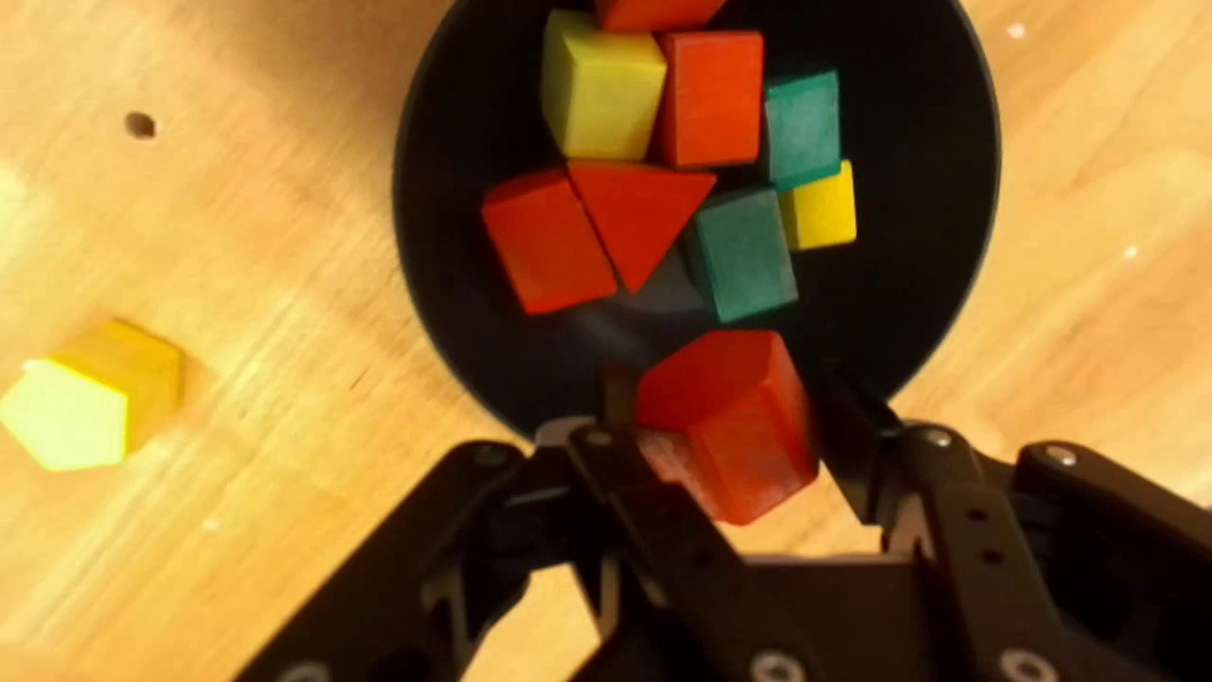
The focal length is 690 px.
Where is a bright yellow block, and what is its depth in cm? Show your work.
Location: (824, 209)
Opposite edges: (782, 211), (854, 201)
Apparent size = sqrt((854 - 782)^2 + (211 - 201)^2) = 73 px
True size ≈ 2.4 cm
Depth = focal length * true size / apparent size = 690 * 2.4 / 73 = 22.7 cm
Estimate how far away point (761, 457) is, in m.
0.15
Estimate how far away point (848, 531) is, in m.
0.32
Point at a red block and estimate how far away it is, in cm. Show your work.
Location: (733, 427)
Opposite edges: (683, 348), (777, 504)
Apparent size = sqrt((777 - 683)^2 + (504 - 348)^2) = 182 px
True size ≈ 4.3 cm
Depth = focal length * true size / apparent size = 690 * 4.3 / 182 = 16.3 cm
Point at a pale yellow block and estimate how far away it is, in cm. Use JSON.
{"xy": [604, 89], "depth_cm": 20.0}
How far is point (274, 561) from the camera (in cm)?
30.0
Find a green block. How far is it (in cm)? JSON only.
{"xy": [803, 127], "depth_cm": 21.7}
